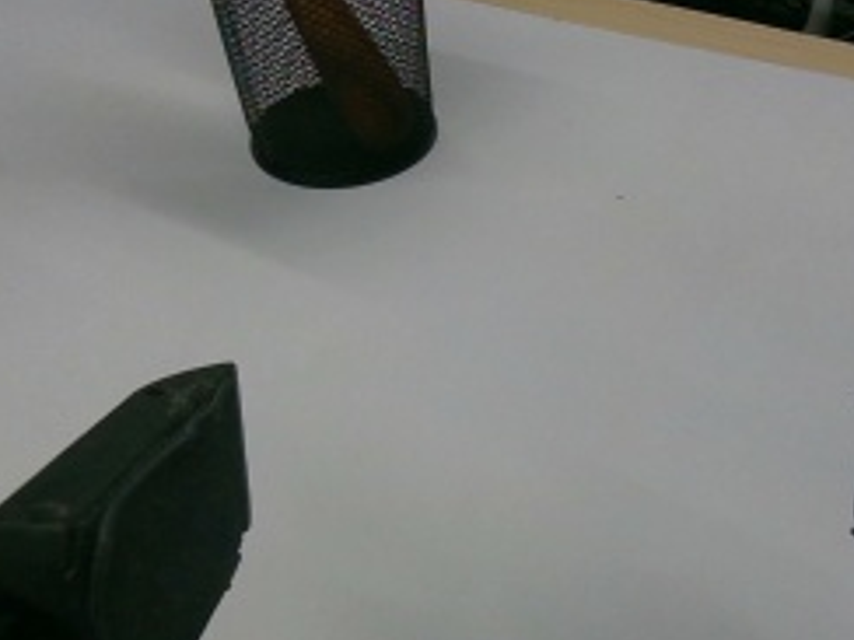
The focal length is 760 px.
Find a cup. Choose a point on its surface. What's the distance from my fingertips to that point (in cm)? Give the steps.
Where the fingertips would meet: pixel (545, 400), depth ≈ 11.2 cm
Cup: pixel (323, 54), depth ≈ 27.5 cm
Forward = object depth - fingertip depth = 27.5 - 11.2 = 16.3 cm
Right of the fingertips ≈ -6.7 cm
Down from the fingertips ≈ -11.6 cm
Distance = sqrt(forward^2 + right^2 + down^2) = sqrt(16.3^2 + (-6.7)^2 + (-11.6)^2) = 21.1 cm
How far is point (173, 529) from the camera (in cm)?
7.4
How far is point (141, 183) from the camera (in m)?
0.320
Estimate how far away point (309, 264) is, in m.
0.281
